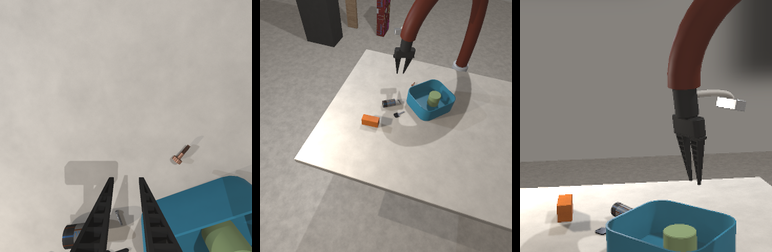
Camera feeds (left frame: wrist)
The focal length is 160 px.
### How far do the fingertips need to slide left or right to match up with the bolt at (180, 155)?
7.9 centimetres right

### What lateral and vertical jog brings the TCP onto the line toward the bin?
10.4 centimetres right, 6.4 centimetres down

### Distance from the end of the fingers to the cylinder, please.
18.4 centimetres

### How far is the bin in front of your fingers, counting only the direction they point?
1.8 centimetres

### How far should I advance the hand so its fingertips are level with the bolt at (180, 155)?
6.8 centimetres

